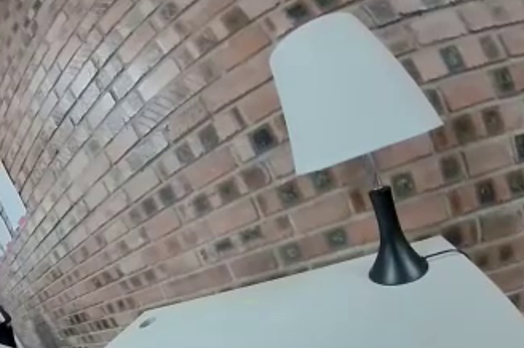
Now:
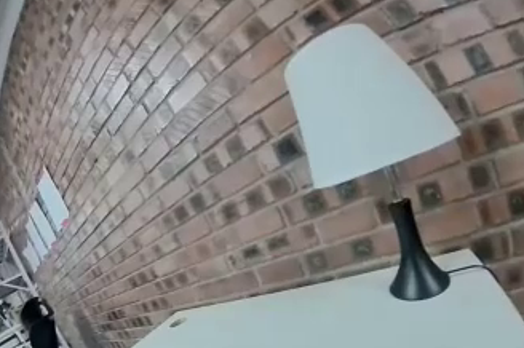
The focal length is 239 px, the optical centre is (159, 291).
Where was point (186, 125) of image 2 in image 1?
[156, 113]
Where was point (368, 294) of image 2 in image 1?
[350, 280]
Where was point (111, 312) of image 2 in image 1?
[73, 315]
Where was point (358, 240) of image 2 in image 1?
[333, 230]
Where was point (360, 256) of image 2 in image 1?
[334, 245]
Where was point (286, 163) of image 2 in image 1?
[261, 153]
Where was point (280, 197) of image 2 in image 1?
[254, 188]
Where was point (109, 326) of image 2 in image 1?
[71, 330]
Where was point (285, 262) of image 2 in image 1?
[258, 254]
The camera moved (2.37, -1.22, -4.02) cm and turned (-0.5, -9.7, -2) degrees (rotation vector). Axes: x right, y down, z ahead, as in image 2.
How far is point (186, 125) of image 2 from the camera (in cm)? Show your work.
Match in image 1: (156, 113)
Lens distortion: too large to triangulate
Estimated depth ≈ 51.7 cm
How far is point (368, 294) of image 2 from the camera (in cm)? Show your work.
Match in image 1: (350, 280)
Lens distortion: too large to triangulate
Estimated depth ≈ 32.6 cm
